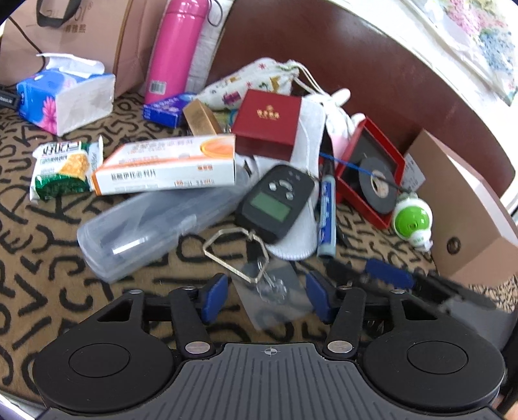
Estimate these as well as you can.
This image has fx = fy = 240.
Let me know the depth of the red gift box at pixel x=268, y=124. around 245mm
Tell me how wide the red gift box at pixel x=268, y=124 is. around 68mm
Could you tell me how far apart the red gift box at pixel x=268, y=124 and the black hand scale at pixel x=275, y=204 really are? around 96mm
Figure out whether the medicine box at pixel x=168, y=169 or the black hand scale is nearer the camera. the medicine box
